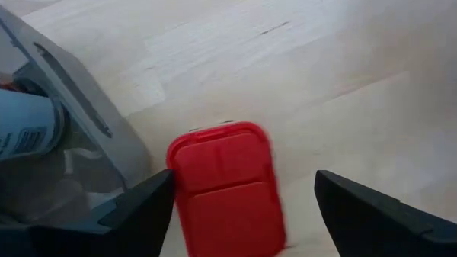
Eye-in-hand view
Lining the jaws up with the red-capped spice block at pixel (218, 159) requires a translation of 0.01 meters left and 0.01 meters up.
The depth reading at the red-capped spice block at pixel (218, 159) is 0.11 meters.
